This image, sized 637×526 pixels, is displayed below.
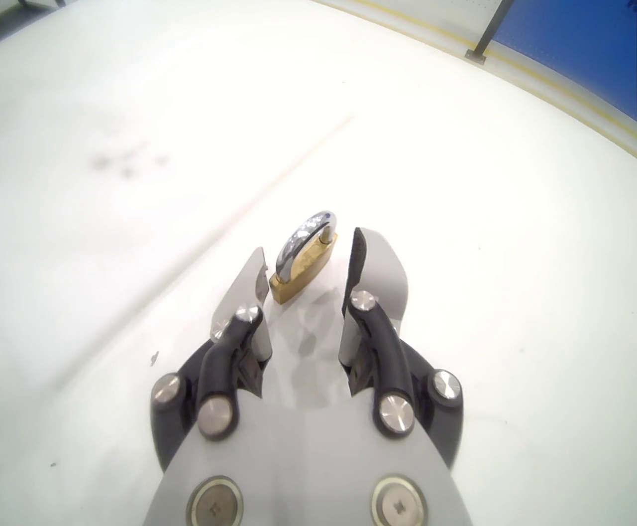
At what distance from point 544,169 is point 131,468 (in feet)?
1.284

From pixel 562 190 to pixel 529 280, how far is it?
4.75 inches

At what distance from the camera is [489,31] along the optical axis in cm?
136.2

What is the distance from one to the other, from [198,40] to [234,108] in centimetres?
13.6

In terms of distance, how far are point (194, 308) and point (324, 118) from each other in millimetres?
198

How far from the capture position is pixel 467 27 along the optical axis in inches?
56.06

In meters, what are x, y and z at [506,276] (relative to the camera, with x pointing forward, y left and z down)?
(0.176, -0.144, 0.018)

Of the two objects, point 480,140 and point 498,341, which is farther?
point 480,140

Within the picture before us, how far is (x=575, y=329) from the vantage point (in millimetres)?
163

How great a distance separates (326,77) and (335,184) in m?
0.149

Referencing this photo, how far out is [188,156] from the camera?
0.621ft

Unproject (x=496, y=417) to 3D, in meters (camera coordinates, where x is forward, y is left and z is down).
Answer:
(0.134, -0.107, 0.098)

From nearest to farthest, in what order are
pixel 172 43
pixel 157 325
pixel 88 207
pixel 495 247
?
pixel 157 325
pixel 88 207
pixel 495 247
pixel 172 43

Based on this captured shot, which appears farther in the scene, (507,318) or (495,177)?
(495,177)

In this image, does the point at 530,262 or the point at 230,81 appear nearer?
the point at 530,262

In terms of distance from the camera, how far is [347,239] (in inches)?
6.81

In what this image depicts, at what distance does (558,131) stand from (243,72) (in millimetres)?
361

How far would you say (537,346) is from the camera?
0.155 meters

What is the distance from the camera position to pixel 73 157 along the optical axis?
0.177m

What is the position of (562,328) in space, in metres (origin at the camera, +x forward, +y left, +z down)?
(0.162, -0.178, 0.055)

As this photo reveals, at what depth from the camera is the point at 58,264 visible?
0.470 feet

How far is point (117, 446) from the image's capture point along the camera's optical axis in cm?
10.9

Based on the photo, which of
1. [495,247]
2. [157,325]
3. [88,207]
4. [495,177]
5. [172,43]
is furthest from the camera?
[172,43]
